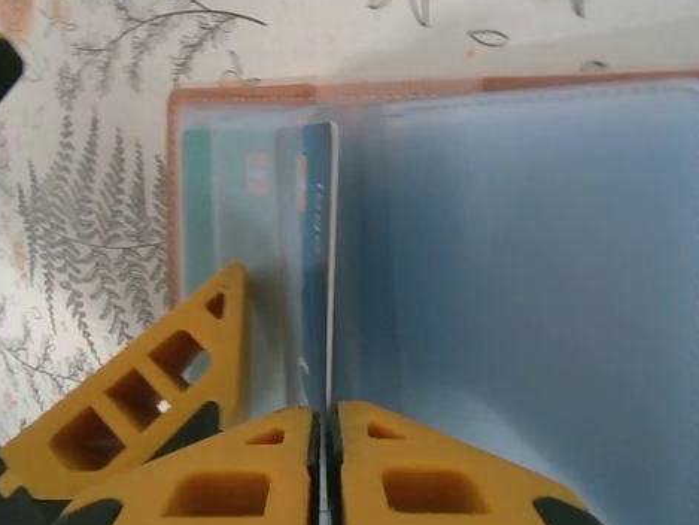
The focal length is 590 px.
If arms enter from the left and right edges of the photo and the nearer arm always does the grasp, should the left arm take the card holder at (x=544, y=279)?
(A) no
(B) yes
A
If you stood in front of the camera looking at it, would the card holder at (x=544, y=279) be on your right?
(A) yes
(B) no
B
